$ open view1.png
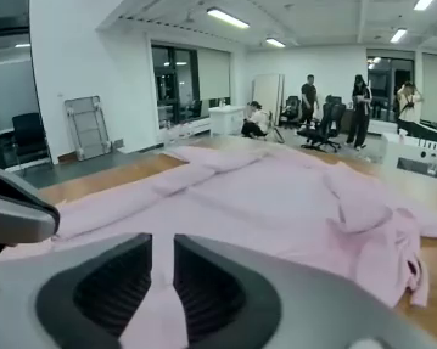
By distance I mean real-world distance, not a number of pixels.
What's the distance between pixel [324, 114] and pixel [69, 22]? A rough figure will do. 5.0 meters.
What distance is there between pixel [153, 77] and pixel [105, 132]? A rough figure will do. 1.7 meters.
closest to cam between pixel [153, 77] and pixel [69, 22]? Pixel [69, 22].
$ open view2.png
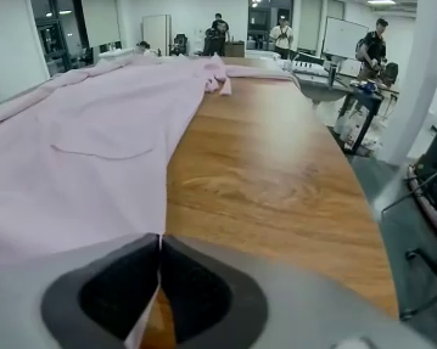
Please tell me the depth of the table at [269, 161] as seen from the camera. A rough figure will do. 0.2 meters.
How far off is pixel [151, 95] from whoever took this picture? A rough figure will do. 0.3 meters.
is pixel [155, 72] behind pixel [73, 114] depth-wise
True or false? True.
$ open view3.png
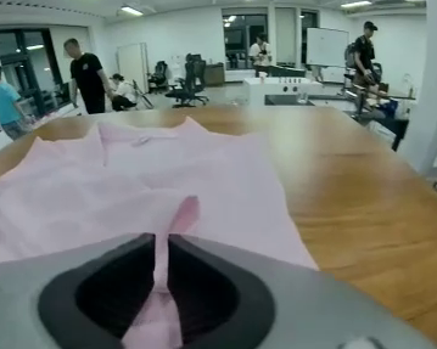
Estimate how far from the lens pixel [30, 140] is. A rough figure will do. 0.4 meters.
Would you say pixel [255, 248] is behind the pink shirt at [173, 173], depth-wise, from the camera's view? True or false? False.
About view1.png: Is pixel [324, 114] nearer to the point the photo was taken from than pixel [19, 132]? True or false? False.
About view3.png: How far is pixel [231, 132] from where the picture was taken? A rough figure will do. 0.4 meters.
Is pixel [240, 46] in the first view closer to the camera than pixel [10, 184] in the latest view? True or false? False.
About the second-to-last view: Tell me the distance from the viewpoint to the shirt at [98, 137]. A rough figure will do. 0.2 meters.
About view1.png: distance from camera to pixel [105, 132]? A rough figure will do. 2.8 meters.
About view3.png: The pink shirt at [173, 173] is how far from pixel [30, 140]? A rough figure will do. 0.5 meters.
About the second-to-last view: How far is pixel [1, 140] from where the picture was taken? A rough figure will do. 0.2 meters.
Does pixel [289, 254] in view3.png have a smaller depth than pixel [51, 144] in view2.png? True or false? True.
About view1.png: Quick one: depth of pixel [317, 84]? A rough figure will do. 5.4 meters.
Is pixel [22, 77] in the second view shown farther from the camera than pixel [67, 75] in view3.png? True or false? False.
